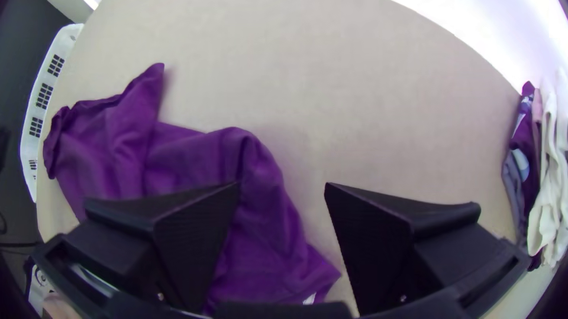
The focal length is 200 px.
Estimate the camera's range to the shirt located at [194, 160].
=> 16.4 centimetres
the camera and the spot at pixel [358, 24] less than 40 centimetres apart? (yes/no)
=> yes
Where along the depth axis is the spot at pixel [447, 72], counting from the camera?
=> 17.4 centimetres
